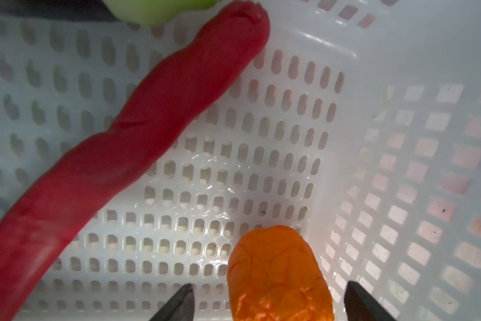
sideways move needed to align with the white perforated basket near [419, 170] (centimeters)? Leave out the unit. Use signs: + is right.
6.5

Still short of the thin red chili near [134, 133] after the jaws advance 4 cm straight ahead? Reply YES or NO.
NO

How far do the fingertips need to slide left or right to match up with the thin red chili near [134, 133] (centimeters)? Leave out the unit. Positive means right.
-5.7

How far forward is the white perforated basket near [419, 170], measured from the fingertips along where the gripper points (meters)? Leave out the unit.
0.013

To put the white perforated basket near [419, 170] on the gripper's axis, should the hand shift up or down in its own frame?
up

